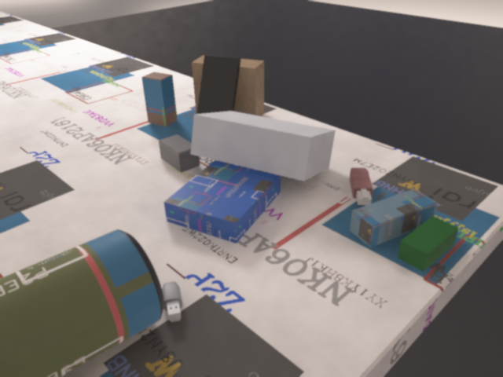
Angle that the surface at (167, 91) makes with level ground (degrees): 90
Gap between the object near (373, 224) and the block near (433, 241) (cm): 0.8
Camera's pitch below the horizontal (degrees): 32
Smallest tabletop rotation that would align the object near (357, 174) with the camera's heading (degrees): 6
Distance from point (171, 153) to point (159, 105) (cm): 11.8
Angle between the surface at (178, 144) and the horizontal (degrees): 0
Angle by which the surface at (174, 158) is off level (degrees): 90
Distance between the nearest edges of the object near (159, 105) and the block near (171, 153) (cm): 7.8
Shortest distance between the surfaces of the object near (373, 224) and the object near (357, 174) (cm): 1.9
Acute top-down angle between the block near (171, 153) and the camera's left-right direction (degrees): 51
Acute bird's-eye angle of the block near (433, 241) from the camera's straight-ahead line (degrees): 48
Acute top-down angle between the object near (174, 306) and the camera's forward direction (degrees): 14
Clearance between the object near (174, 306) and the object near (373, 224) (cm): 15.5
